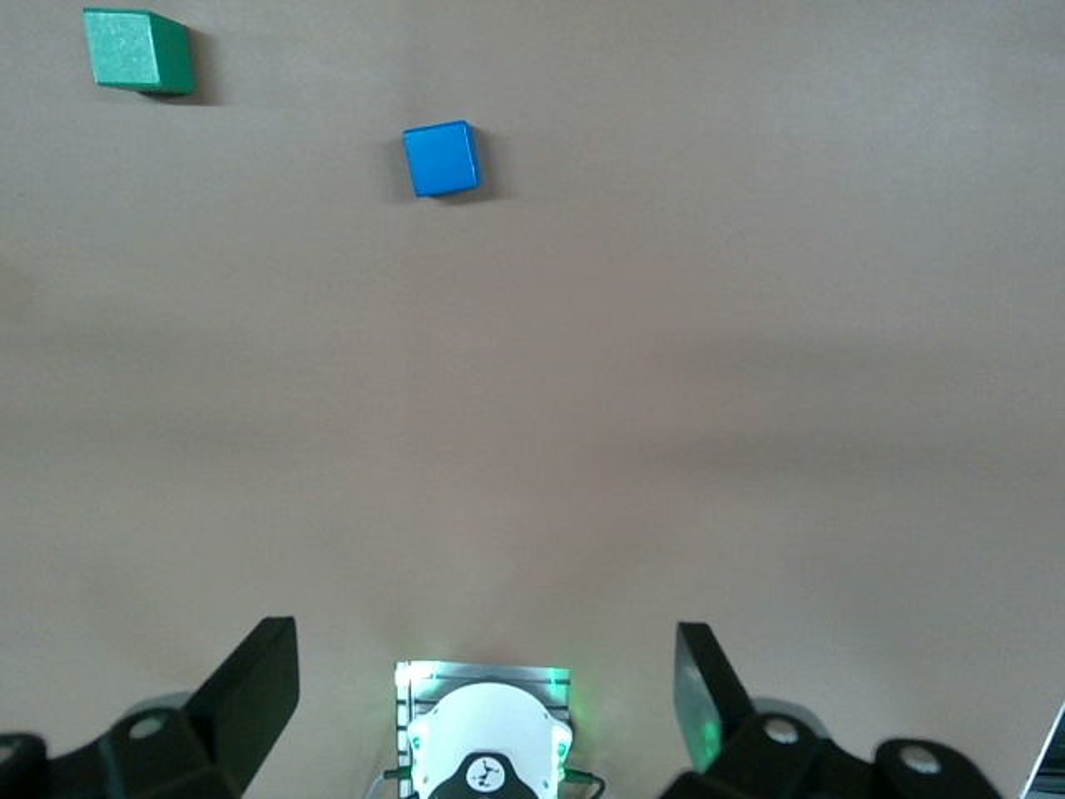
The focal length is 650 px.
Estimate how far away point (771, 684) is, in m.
0.725
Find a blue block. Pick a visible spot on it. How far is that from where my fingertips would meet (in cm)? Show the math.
Where the fingertips would meet: pixel (494, 636), depth ≈ 16.4 cm
Blue block: pixel (441, 150), depth ≈ 49.2 cm
Forward = object depth - fingertip depth = 49.2 - 16.4 = 32.8 cm
Right of the fingertips ≈ -6.2 cm
Down from the fingertips ≈ -25.2 cm
Total distance = √(forward² + right² + down²) = √(32.8² + (-6.2)² + (-25.2)²) = 41.8 cm
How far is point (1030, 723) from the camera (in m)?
0.744
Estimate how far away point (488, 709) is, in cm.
68.5
